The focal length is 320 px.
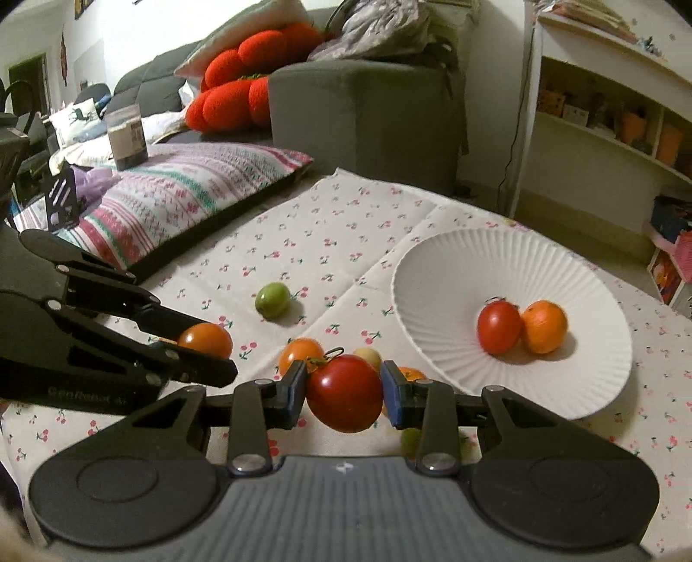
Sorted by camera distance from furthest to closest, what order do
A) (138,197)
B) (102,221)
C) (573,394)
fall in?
(138,197), (102,221), (573,394)

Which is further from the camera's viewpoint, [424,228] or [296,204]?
[296,204]

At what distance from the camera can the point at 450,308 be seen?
0.834ft

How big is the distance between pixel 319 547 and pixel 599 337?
270 millimetres

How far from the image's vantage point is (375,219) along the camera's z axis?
1.313 ft

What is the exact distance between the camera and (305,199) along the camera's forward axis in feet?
1.476

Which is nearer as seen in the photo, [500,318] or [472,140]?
[500,318]

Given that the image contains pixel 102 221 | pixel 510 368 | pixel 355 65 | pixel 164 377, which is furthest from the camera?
pixel 355 65

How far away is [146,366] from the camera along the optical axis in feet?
0.370

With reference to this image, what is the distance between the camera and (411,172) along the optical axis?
67.9 cm

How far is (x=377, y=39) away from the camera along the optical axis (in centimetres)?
51.7

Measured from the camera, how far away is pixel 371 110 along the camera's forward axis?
0.454 meters

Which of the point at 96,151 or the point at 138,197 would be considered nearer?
the point at 138,197

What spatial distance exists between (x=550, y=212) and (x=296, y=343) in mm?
1291

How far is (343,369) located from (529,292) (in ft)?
0.738

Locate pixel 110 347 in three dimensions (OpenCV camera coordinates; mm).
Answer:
(-93, 21, 103)

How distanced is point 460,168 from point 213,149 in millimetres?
997

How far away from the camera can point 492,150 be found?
1.039m

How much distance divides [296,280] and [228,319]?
0.078 m

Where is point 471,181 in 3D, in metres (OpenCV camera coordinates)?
(0.512, -0.452, 1.163)

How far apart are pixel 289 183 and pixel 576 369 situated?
0.462 metres

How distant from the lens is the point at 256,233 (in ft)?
1.264

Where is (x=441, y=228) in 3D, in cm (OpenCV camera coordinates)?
(11.9, -8.0, 37.3)
